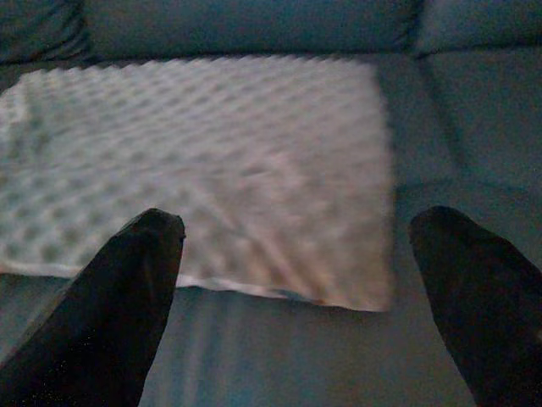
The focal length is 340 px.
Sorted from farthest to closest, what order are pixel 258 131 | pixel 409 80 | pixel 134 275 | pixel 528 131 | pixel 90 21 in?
pixel 90 21, pixel 409 80, pixel 528 131, pixel 258 131, pixel 134 275

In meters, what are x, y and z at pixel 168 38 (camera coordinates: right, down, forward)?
(-0.157, -0.250, 0.529)

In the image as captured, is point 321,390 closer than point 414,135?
Yes

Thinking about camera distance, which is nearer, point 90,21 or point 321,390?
point 321,390

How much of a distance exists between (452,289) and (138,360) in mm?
72

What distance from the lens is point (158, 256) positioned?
79 mm

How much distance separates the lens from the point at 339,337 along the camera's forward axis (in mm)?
199

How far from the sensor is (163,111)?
1.022 feet

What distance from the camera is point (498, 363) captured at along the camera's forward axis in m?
0.07

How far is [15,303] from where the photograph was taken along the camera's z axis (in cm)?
23.8

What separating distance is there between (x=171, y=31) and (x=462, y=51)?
16.28 inches

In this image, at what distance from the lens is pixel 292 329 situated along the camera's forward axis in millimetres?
203

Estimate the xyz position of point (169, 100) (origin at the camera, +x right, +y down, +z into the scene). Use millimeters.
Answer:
(-95, -94, 323)

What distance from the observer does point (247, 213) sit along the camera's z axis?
0.717 feet

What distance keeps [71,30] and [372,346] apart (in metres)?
0.64

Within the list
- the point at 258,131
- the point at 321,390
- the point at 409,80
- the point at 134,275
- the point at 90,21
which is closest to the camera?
the point at 134,275

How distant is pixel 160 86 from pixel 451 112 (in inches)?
11.75

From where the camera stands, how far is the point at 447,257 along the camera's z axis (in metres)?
0.08

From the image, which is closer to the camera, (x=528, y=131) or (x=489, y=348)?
(x=489, y=348)

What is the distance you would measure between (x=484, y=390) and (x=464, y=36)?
529mm

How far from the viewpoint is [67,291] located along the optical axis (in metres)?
0.06

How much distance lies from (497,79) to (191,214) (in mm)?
380

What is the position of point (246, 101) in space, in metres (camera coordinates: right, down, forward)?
(-0.022, -0.091, 0.314)
